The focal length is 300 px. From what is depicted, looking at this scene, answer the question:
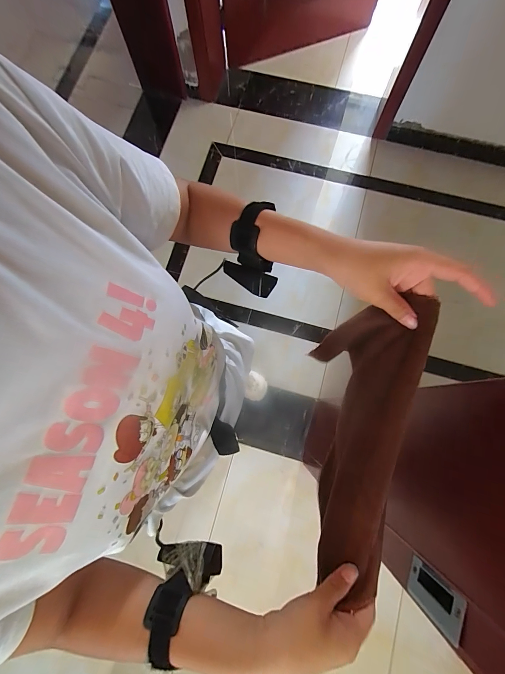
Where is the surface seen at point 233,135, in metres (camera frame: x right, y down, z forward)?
(-0.112, -1.181, 1.788)

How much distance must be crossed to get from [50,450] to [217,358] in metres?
0.180

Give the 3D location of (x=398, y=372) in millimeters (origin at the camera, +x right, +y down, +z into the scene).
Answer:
(144, 35, 300)

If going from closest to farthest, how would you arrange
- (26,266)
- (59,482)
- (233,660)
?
(26,266), (59,482), (233,660)

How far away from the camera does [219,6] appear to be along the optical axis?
1515mm

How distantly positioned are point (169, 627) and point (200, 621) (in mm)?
29

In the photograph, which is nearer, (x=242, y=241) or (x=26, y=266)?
(x=26, y=266)

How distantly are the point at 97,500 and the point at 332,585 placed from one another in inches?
9.40

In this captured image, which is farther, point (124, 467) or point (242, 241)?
point (242, 241)

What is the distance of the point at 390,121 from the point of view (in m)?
1.495

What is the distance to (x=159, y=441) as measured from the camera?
0.258 m

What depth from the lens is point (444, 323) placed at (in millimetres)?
1470

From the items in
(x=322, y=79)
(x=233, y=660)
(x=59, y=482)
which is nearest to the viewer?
(x=59, y=482)

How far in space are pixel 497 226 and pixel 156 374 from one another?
1771 millimetres

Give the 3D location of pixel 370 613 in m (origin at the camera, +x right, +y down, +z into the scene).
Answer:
(0.114, 0.267, 0.294)

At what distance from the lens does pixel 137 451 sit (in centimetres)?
23.2

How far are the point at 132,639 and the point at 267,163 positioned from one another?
1803 mm

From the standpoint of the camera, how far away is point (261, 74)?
5.456 feet

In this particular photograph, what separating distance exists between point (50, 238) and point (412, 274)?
276 millimetres

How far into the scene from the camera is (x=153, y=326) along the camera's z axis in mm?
225

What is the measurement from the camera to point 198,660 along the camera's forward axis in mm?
266

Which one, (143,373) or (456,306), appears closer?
(143,373)

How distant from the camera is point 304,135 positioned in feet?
5.418
